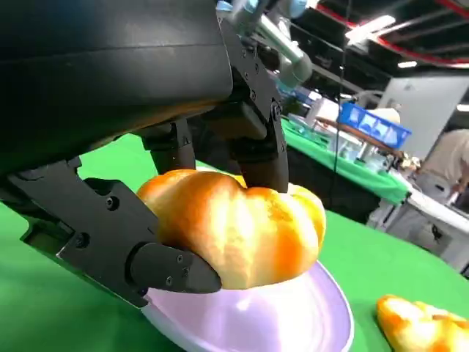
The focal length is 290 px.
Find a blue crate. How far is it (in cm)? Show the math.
Location: (391, 133)
Endpoints: (341, 110), (404, 141)
Apparent size = √((404 − 341)² + (141 − 110)²) = 70 px
Actual size ≈ 22.3 cm
Depth = focal length × actual size ÷ apparent size = 290 × 22.3 ÷ 70 = 92.4 cm
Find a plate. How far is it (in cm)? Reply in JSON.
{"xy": [300, 314], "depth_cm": 22.6}
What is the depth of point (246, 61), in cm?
10.9
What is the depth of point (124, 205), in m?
0.085
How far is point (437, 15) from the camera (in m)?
4.070
